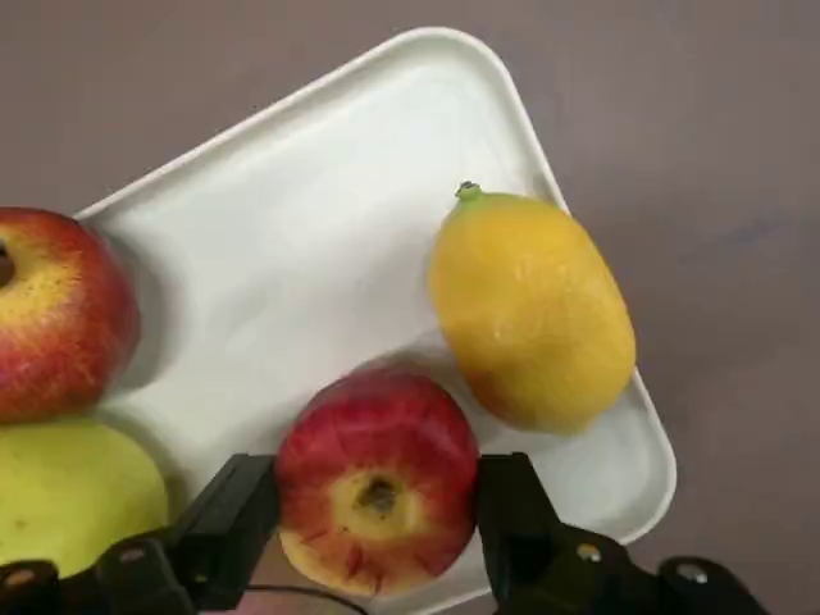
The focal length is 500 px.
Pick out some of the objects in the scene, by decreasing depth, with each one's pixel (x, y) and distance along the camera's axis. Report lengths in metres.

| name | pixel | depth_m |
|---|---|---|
| white tray | [283, 254] | 0.208 |
| green apple | [71, 491] | 0.170 |
| yellow lemon | [533, 317] | 0.143 |

